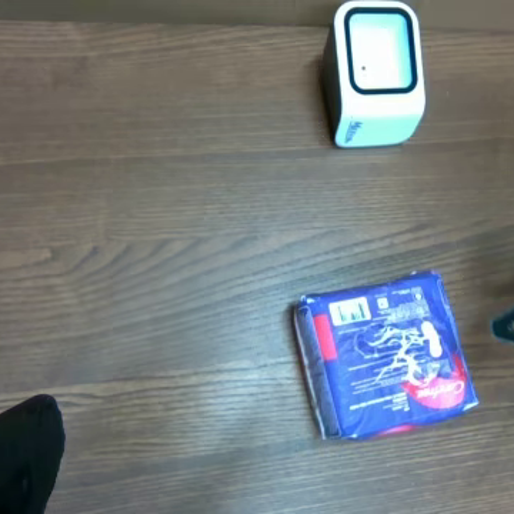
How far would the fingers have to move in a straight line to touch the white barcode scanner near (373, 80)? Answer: 16.4 inches.
